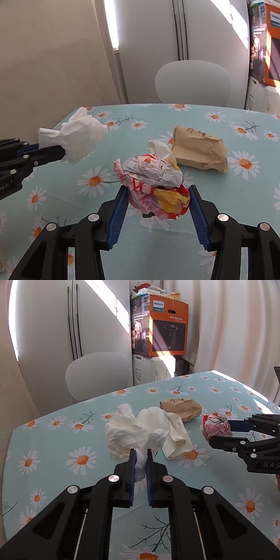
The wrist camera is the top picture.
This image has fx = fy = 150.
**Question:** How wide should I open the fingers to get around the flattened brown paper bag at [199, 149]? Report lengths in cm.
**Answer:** 5.1 cm

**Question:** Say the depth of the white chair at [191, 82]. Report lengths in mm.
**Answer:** 683 mm

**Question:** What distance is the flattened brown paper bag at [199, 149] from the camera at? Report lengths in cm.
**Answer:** 20.0 cm

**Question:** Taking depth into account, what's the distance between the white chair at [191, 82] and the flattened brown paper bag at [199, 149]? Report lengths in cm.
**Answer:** 60.9 cm

